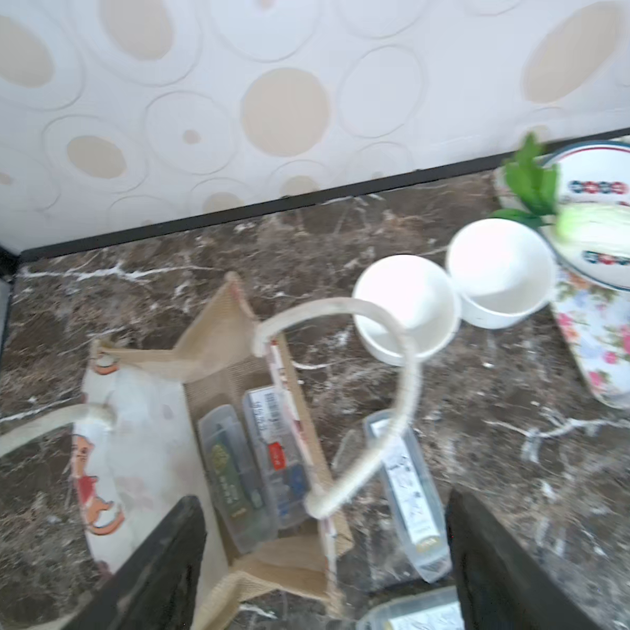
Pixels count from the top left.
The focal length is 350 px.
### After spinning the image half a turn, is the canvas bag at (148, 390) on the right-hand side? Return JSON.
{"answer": "yes"}

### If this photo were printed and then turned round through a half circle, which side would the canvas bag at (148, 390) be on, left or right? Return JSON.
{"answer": "right"}

